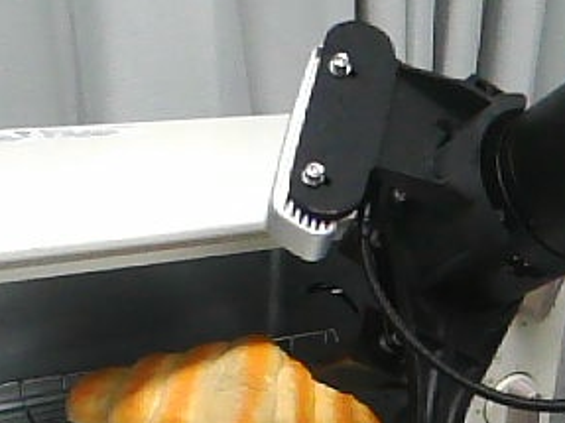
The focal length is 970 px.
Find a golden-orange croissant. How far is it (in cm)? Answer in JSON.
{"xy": [221, 404], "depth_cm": 45.6}
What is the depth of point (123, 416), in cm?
47.0
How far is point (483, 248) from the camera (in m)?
0.320
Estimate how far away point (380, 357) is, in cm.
38.7
